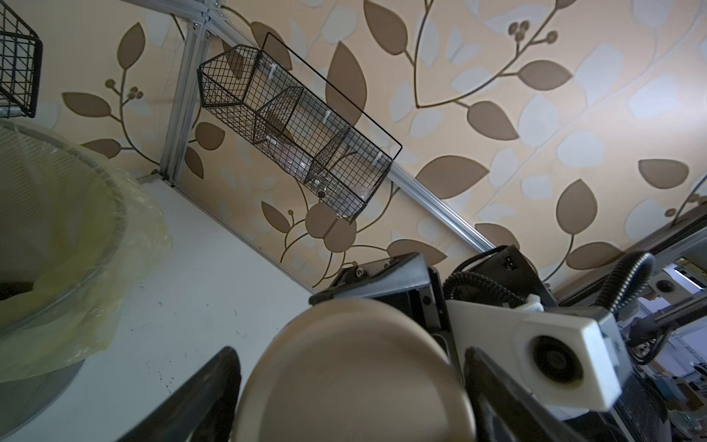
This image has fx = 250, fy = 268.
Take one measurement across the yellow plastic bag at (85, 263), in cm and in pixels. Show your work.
Real span ≈ 22.3 cm
Edges: (85, 148), (85, 357)
Span in pixels = 357 - 148 = 209 px
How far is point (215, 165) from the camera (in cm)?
70.1
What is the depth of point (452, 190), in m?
0.554
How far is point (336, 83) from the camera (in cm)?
52.6
